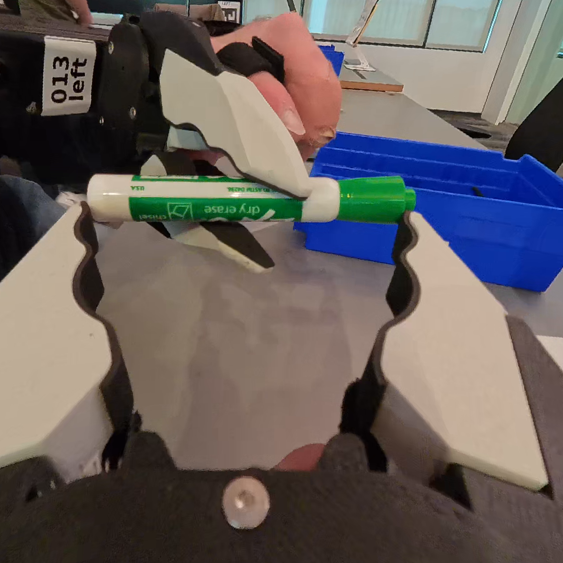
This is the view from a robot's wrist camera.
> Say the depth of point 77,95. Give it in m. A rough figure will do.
0.19 m
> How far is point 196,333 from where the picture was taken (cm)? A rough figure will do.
34 cm
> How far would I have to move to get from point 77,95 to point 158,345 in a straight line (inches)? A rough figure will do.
8 in
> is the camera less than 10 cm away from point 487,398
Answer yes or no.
yes
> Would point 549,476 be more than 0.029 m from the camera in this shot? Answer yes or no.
yes
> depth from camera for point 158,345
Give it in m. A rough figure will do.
0.32 m
